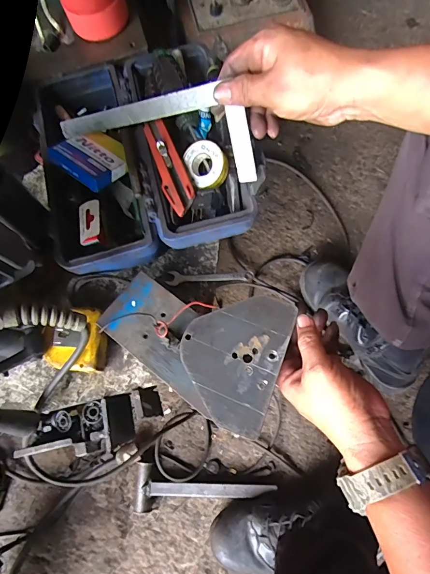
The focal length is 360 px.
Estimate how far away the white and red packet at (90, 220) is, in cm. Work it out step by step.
Edges: (88, 200), (90, 245)
Physical size parallel to the image plane ≈ 5.2 cm
Size in the image = √((90 − 88)² + (245 − 200)²) = 45 px
Depth = focal length × physical size / size in the image = 360 × 5.2 / 45 = 41.6 cm
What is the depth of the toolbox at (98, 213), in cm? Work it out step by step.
Edges: (45, 181), (249, 135)
Physical size parallel to the image plane ≈ 26.2 cm
Size in the image = √((249 − 45)² + (181 − 135)²) = 209 px
Depth = focal length × physical size / size in the image = 360 × 26.2 / 209 = 45.1 cm
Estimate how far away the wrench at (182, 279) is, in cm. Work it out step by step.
Edges: (162, 278), (252, 278)
Physical size parallel to the image plane ≈ 11.4 cm
Size in the image = 252 − 162 = 90 px
Depth = focal length × physical size / size in the image = 360 × 11.4 / 90 = 45.6 cm
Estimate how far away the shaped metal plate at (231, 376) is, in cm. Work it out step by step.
Edges: (264, 295), (221, 428)
Physical size parallel to the image plane ≈ 14.5 cm
Size in the image = √((264 − 221)² + (428 − 295)²) = 140 px
Depth = focal length × physical size / size in the image = 360 × 14.5 / 140 = 37.3 cm
